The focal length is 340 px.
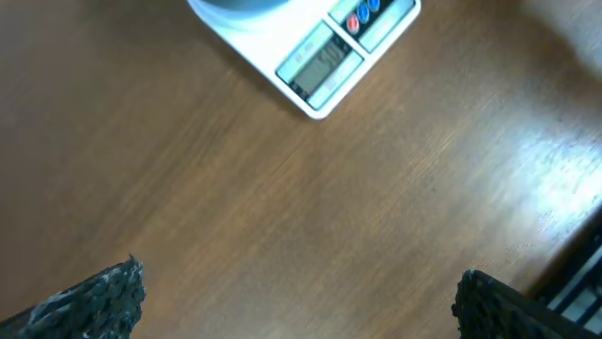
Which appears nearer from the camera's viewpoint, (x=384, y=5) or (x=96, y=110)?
(x=384, y=5)

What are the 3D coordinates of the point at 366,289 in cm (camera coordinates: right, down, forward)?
(6.2, 11.3, 32.0)

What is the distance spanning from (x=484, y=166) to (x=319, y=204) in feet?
0.53

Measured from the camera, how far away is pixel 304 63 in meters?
0.31

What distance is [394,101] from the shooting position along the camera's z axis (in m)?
0.33

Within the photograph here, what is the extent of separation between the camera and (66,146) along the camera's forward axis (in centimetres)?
34.2

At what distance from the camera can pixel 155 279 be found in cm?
33.1

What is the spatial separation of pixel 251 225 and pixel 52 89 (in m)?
0.25

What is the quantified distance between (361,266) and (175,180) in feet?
0.65

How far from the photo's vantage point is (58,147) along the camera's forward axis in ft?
1.12

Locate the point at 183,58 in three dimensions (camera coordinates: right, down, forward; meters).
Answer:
(-0.118, -0.111, 0.339)

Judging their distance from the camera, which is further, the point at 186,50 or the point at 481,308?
the point at 186,50

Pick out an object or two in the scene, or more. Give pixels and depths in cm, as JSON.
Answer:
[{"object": "display", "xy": [320, 62], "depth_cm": 31.3}]

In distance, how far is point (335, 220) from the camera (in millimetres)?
324

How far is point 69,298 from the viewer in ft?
0.23

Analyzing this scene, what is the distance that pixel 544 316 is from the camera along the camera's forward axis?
68mm

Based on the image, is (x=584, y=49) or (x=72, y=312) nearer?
(x=72, y=312)

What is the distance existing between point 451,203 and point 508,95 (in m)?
0.12
